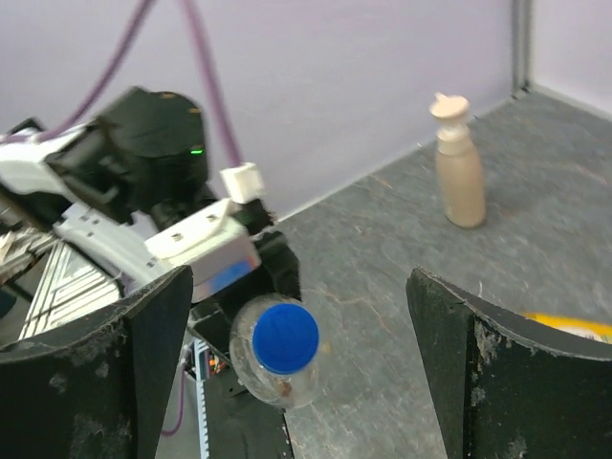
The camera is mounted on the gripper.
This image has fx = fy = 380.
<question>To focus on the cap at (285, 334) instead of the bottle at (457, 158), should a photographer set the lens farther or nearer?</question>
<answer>nearer</answer>
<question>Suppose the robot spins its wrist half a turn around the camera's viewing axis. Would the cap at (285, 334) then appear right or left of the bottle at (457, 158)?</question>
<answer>right</answer>
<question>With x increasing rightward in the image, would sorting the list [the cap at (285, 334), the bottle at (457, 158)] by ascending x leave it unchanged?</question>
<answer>yes</answer>
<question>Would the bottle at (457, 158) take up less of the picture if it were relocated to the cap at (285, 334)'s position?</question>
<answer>no</answer>
